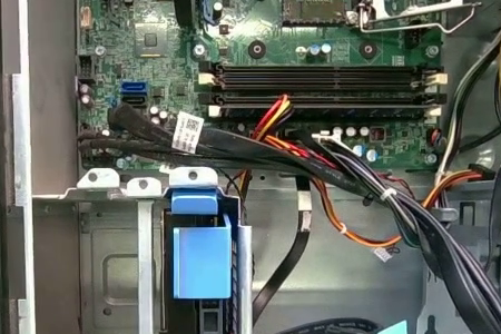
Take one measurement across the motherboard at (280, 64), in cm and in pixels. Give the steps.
Actual span ≈ 24.1 cm
Edges: (78, 64), (440, 64)
Span in pixels = 440 - 78 = 362 px
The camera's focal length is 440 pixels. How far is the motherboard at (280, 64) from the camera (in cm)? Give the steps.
Distance = focal length · actual span / span in pixels = 440 · 24.1 / 362 = 29.3 cm
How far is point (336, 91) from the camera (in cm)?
29.2
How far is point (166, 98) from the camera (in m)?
0.296
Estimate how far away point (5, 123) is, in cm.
14.6
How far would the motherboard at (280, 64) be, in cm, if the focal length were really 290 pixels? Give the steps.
Distance = focal length · actual span / span in pixels = 290 · 24.1 / 362 = 19.3 cm
